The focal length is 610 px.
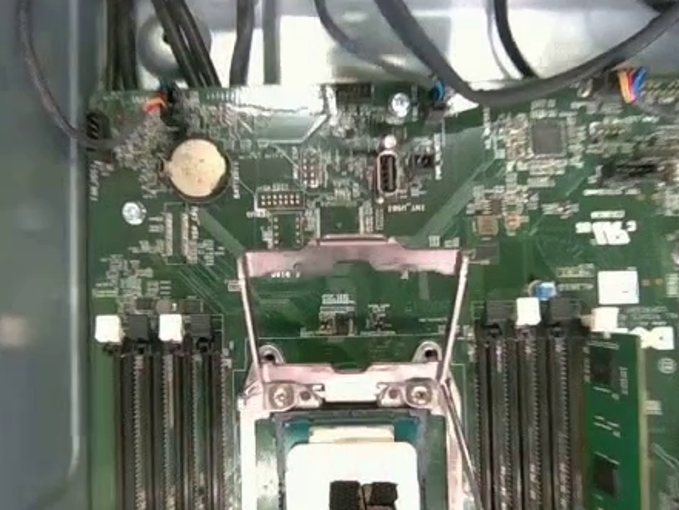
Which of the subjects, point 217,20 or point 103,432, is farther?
point 217,20

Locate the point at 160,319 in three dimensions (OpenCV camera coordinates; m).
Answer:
(-0.057, 0.021, 0.193)

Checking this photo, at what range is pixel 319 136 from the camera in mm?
216

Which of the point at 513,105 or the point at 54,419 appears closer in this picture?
the point at 54,419

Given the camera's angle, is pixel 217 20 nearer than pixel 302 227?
No

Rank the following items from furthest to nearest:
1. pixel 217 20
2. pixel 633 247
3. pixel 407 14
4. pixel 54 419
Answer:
1. pixel 217 20
2. pixel 633 247
3. pixel 54 419
4. pixel 407 14

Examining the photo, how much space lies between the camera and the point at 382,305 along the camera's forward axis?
0.212 meters

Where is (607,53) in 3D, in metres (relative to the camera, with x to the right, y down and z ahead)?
(0.091, -0.068, 0.209)

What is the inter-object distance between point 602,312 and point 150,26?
0.191 metres

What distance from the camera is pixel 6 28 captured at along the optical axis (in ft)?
0.551

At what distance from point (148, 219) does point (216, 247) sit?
26 millimetres

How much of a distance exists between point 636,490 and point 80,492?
17.6cm

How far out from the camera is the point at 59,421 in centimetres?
19.1

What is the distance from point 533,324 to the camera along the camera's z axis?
19.7 cm

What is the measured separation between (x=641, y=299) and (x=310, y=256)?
0.125 m

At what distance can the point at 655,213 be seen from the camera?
0.214 meters

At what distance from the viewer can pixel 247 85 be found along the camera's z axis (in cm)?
23.2

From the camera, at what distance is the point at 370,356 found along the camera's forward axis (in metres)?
0.210

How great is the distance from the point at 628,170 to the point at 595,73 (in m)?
0.035

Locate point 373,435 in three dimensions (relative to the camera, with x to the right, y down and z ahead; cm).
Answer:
(1.1, 6.0, 20.2)

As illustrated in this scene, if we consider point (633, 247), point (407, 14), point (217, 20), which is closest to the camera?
point (407, 14)

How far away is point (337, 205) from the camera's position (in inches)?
8.43

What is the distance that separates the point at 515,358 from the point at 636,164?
0.262 feet
